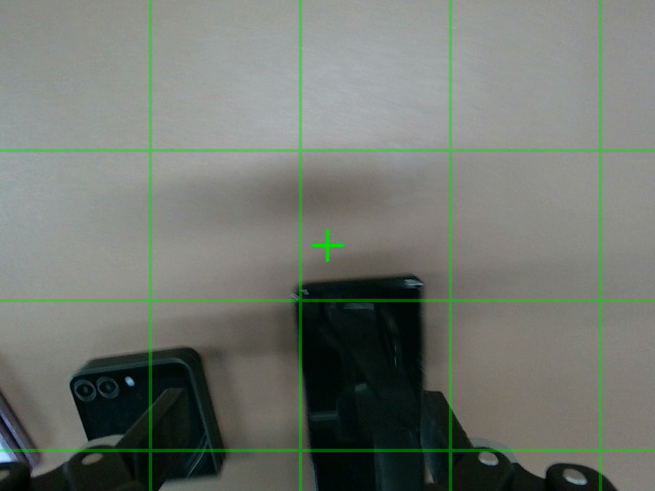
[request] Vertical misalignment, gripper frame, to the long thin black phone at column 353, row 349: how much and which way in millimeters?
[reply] Up by 1 mm
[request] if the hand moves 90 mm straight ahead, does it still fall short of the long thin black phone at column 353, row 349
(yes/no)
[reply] No
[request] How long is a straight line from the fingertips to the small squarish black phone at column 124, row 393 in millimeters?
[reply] Around 126 mm
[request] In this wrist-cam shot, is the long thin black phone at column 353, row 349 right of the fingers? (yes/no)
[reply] Yes
